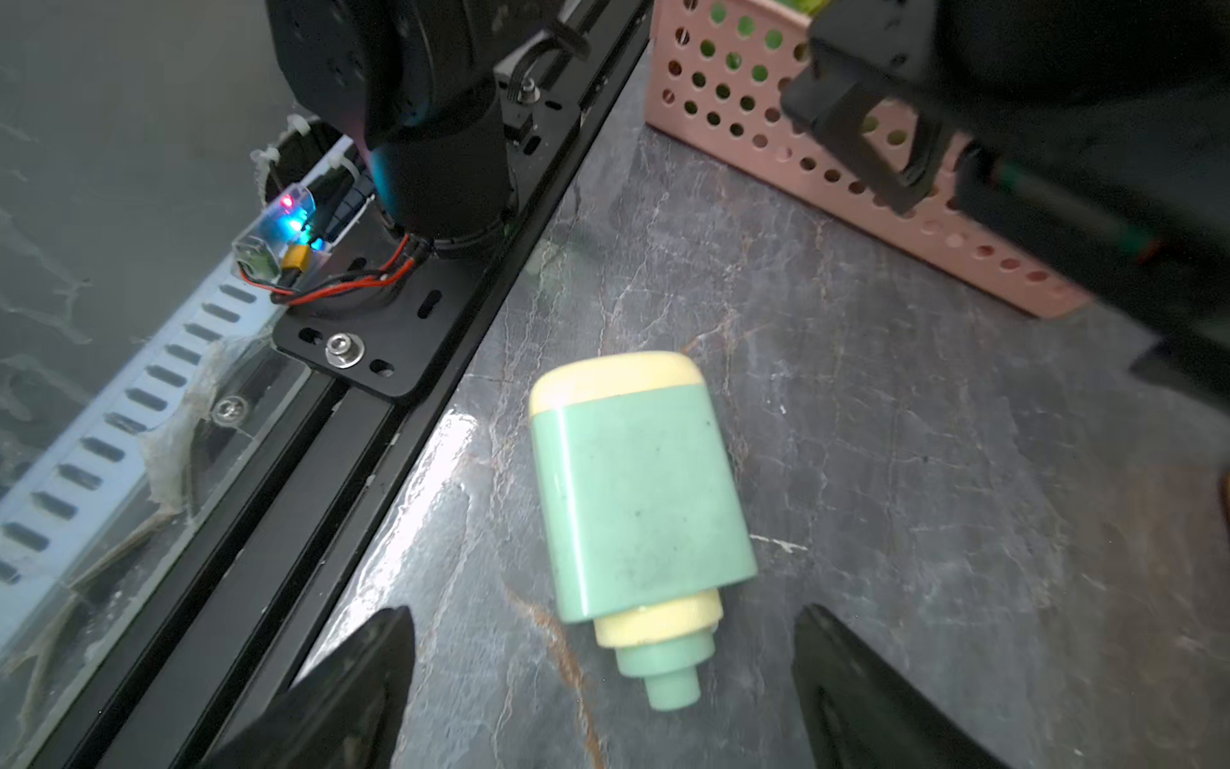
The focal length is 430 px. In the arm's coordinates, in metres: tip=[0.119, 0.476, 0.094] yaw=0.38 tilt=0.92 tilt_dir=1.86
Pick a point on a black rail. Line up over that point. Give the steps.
Black rail: pixel (425, 400)
Spot straight below the gripper: (602, 626)
Gap right in the picture ≈ -0.073 m
Gap up in the picture ≈ 0.082 m
Picture right, in the arm's axes = (cos(yaw), sin(yaw)) = (cos(0.38), sin(0.38)) = (0.929, 0.371)
Picture up, in the arm's axes = (-sin(yaw), cos(yaw)) = (-0.371, 0.929)
Move = gap right × picture right + gap up × picture up = -0.073 × (0.929, 0.371) + 0.082 × (-0.371, 0.929) = (-0.098, 0.049) m
Goal = tip + move = (0.119, 0.476) + (-0.098, 0.049) = (0.021, 0.525) m
Distance to move = √((-0.098)² + 0.049²) = 0.110 m
Already lined up (within 0.02 m)? 0.110 ≥ 0.02, so no
